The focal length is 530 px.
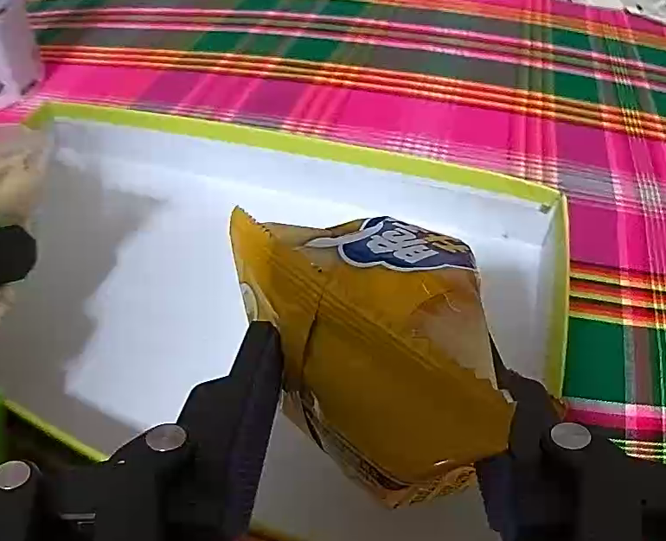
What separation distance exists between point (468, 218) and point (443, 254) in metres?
0.113

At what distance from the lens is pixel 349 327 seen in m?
0.102

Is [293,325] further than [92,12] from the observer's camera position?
No

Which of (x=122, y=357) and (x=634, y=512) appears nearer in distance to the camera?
(x=634, y=512)

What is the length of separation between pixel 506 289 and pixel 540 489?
0.146 meters

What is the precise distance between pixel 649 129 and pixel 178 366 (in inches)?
11.66

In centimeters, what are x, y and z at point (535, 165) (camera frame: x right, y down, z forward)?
(10.7, -5.4, 26.3)

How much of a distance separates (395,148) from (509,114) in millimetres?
78

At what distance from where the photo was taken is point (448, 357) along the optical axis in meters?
0.094

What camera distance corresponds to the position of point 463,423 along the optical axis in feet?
0.289

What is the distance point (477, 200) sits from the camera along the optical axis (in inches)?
8.48

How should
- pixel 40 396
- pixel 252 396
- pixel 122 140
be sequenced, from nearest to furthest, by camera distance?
pixel 252 396
pixel 40 396
pixel 122 140

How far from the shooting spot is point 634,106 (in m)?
0.297

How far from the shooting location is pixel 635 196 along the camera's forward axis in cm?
24.4

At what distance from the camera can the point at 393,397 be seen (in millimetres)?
97

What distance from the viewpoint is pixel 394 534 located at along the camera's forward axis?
0.505 ft

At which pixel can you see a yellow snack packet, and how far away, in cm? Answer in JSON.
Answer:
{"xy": [374, 336], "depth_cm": 9.8}

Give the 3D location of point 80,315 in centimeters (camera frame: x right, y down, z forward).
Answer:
(-10.8, 2.2, 21.1)
